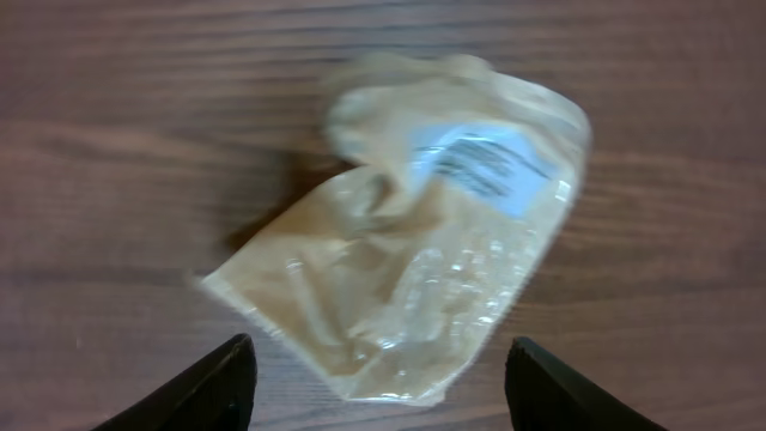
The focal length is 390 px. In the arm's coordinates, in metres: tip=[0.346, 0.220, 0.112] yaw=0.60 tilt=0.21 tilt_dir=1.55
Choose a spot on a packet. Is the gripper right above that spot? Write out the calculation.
Packet: pixel (378, 277)
Spot straight below the gripper: (358, 245)
Gap right in the picture: about 0.008 m
Gap up in the picture: about -0.013 m
Picture right, in the arm's axes = (cos(yaw), sin(yaw)) = (cos(0.60), sin(0.60)) = (0.825, 0.565)
Picture up, in the arm's axes = (-sin(yaw), cos(yaw)) = (-0.565, 0.825)
Move = gap right * picture right + gap up * picture up = 0.008 * (0.825, 0.565) + (-0.013) * (-0.565, 0.825) = (0.014, -0.006) m
New position = tip + move = (0.346, 0.220) + (0.014, -0.006) = (0.360, 0.214) m
Distance to move = sqrt(0.014^2 + (-0.006)^2) = 0.015 m
Lined up (within 0.02 m)? 0.015 < 0.02, so yes
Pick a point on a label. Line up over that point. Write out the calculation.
Label: pixel (482, 156)
Spot straight below the gripper: (358, 245)
Gap right in the picture: about 0.052 m
Gap up in the picture: about 0.040 m
Picture right, in the arm's axes = (cos(yaw), sin(yaw)) = (cos(0.60), sin(0.60)) = (0.825, 0.565)
Picture up, in the arm's axes = (-sin(yaw), cos(yaw)) = (-0.565, 0.825)
Move = gap right * picture right + gap up * picture up = 0.052 * (0.825, 0.565) + 0.040 * (-0.565, 0.825) = (0.020, 0.062) m
New position = tip + move = (0.346, 0.220) + (0.020, 0.062) = (0.366, 0.282) m
Distance to move = sqrt(0.020^2 + 0.062^2) = 0.065 m
Lined up before moving (within 0.02 m)? 0.065 >= 0.02, so no
